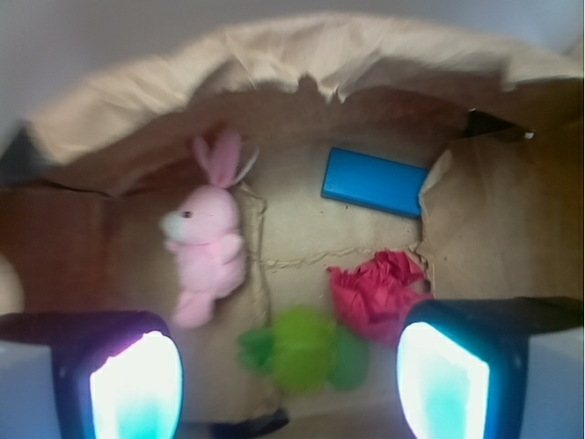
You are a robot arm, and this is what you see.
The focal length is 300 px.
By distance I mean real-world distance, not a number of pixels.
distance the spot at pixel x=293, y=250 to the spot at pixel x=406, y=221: 72 mm
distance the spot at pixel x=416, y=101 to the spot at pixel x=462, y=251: 93 mm
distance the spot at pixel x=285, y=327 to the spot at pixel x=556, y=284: 151 mm
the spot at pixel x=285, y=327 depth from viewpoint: 159 mm
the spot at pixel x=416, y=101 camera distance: 168 mm
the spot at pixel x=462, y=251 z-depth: 180 mm
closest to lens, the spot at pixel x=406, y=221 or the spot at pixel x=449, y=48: the spot at pixel x=449, y=48
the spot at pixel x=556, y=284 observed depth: 152 mm
